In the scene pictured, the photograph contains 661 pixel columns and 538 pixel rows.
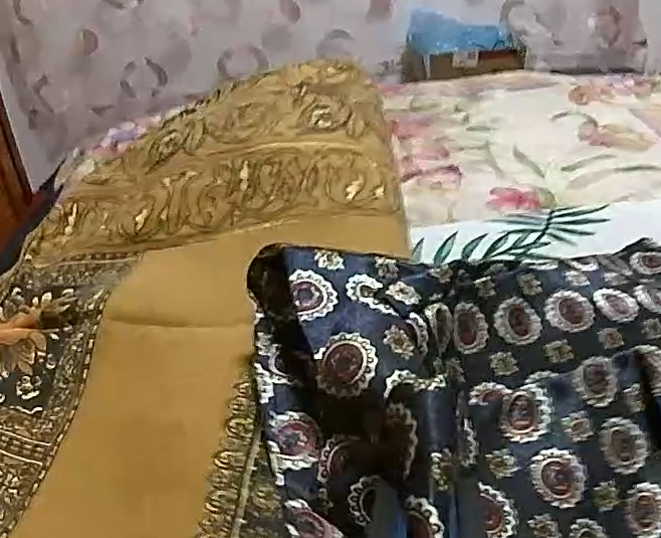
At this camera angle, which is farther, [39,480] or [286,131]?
[286,131]

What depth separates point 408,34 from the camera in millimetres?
1952

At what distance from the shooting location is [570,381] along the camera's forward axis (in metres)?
0.161

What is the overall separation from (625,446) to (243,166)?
0.567 ft

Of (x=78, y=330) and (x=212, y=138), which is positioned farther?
(x=212, y=138)

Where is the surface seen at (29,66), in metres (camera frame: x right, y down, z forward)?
(-1.083, -0.733, 1.947)

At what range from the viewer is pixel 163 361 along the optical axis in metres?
0.183

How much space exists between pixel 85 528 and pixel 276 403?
5.9cm

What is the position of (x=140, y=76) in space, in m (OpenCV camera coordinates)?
(-0.660, -0.659, 1.988)

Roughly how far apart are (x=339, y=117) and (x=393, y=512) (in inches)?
7.46

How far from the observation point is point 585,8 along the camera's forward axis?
188.5 centimetres

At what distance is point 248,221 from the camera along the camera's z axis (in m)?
0.229

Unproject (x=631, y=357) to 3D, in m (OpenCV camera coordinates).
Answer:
(0.086, 0.024, 0.163)

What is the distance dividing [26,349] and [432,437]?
15.6 cm

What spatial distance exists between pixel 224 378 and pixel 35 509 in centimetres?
6.5

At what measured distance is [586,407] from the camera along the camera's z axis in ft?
0.514

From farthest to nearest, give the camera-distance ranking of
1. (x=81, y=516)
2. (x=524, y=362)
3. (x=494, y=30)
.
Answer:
(x=494, y=30)
(x=524, y=362)
(x=81, y=516)

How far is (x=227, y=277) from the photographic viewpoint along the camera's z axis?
21.0 centimetres

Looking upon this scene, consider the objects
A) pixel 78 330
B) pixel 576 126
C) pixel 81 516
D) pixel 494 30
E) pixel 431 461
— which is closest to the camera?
pixel 431 461

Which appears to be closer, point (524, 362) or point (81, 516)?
point (81, 516)

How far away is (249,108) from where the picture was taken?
27.3cm

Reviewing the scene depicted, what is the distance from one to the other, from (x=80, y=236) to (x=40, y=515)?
0.134m

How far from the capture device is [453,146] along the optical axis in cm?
105.6
